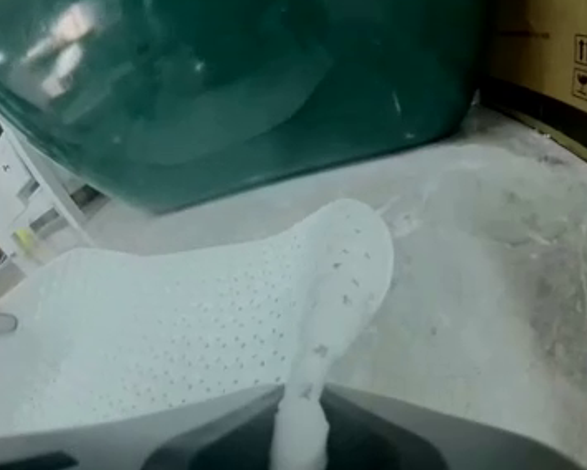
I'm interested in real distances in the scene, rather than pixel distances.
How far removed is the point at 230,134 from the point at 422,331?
0.365 meters

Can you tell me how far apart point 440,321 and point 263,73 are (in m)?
0.347

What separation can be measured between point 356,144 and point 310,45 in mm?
162

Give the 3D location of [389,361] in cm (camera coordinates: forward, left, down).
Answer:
(15.1, -6.6, 8.6)

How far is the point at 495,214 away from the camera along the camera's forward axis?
22.5 centimetres

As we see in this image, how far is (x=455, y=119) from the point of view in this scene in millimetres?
366

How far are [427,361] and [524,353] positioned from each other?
0.233 ft

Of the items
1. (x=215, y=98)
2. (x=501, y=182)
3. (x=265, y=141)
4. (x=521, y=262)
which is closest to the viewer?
(x=521, y=262)

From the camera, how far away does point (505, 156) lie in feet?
0.998

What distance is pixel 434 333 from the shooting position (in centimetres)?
15.6

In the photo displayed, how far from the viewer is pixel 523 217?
0.680ft

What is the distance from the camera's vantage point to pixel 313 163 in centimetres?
40.9

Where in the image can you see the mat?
(159,320)

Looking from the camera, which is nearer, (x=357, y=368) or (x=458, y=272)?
(x=357, y=368)

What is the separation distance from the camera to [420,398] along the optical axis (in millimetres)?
126

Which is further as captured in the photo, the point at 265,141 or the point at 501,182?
the point at 265,141

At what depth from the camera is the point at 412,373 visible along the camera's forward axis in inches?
5.50

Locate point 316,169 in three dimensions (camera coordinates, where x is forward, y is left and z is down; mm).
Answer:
(428, -40, -114)
